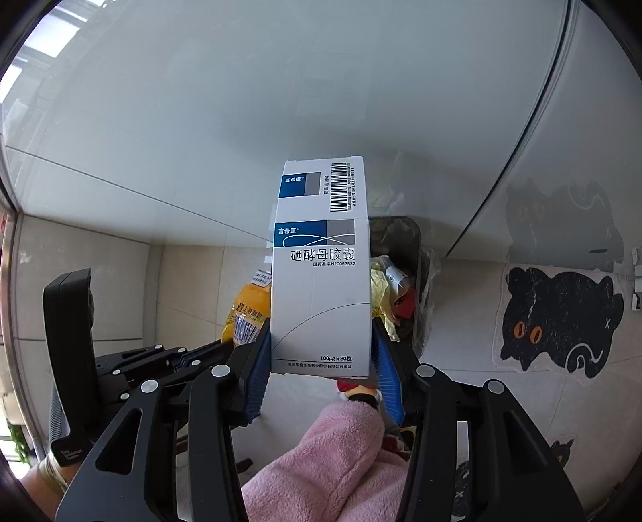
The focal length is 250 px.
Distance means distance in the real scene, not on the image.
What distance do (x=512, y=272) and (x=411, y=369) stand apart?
619 millimetres

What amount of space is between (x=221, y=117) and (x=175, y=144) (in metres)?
0.055

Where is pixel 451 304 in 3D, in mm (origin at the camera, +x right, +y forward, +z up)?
(327, 547, -101)

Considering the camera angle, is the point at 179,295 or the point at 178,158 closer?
the point at 178,158

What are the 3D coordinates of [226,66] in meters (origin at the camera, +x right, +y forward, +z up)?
(-0.040, 0.075, 0.084)

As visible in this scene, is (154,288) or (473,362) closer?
(473,362)

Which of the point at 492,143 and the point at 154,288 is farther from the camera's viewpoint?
the point at 154,288

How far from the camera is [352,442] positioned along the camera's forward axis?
0.398m

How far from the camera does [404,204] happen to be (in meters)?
0.229

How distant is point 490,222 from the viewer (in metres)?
0.233

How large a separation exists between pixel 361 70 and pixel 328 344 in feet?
0.380

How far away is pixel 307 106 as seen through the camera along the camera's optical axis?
10.5 cm

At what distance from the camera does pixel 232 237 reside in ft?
1.919

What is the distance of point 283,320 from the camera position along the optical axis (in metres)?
0.105

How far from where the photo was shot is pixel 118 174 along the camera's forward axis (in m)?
0.184

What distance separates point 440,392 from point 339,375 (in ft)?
0.154

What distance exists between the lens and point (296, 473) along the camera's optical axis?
0.327m

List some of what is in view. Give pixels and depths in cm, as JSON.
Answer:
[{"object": "upright box", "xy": [321, 288], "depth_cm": 10.5}]
